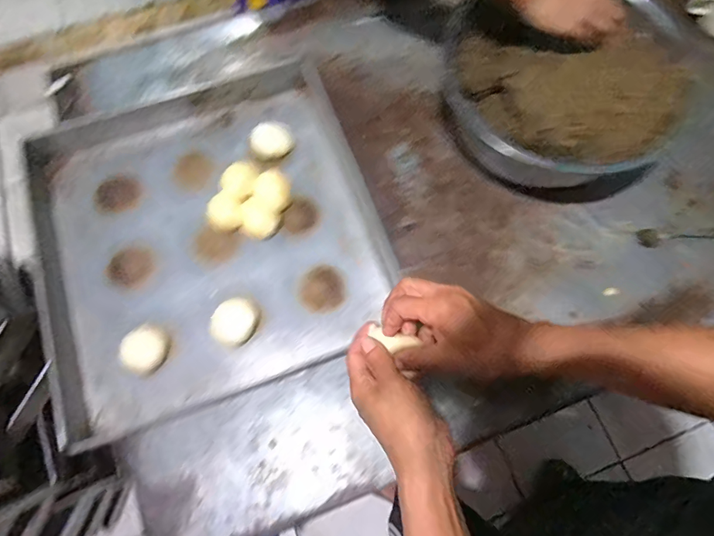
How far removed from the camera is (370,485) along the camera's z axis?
1.890ft

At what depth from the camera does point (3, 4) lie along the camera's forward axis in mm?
1789

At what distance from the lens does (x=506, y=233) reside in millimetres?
680

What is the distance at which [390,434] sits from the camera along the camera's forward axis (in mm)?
388

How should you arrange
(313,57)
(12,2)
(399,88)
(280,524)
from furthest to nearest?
1. (12,2)
2. (313,57)
3. (399,88)
4. (280,524)

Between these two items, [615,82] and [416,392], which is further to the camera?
[615,82]

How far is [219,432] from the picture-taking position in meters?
0.589

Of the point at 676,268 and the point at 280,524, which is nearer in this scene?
the point at 280,524

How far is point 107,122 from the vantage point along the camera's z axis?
2.331 feet

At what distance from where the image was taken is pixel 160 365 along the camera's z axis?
0.614 meters

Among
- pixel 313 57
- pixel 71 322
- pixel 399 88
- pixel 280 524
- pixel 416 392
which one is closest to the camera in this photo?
pixel 416 392

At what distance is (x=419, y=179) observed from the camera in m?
0.718

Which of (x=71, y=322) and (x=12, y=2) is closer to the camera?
(x=71, y=322)

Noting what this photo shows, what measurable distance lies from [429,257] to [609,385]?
0.328 m

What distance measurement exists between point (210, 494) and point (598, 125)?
73.5cm

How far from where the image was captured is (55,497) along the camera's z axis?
88.7 cm

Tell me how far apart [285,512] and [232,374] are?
18.8 cm

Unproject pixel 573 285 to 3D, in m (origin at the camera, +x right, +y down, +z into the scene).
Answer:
(0.313, 0.026, 0.653)

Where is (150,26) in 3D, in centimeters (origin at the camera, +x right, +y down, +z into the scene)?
(-82.8, -96.9, 181.2)

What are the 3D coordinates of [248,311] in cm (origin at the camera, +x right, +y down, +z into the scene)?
(-15.1, 6.0, 63.0)

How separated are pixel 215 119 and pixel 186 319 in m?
0.347

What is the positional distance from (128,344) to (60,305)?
141 mm

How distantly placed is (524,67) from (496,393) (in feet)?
1.537
